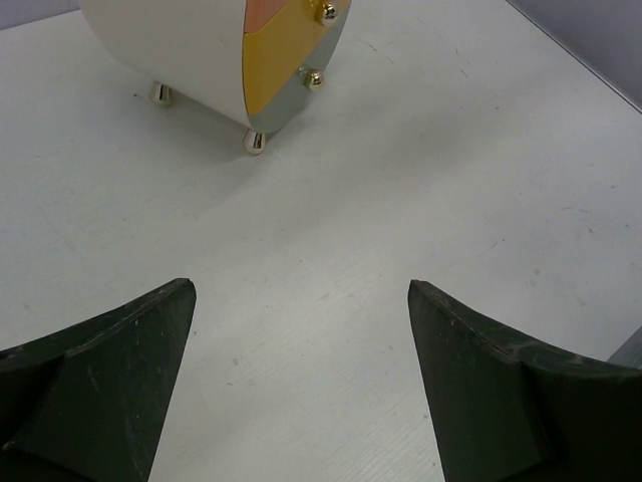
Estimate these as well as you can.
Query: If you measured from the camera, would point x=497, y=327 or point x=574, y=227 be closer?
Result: point x=497, y=327
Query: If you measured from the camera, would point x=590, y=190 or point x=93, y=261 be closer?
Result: point x=93, y=261
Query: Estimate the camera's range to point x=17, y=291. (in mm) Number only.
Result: 350
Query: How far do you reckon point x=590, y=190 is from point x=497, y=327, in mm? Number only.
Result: 497
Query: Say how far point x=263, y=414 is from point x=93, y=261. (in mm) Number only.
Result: 212
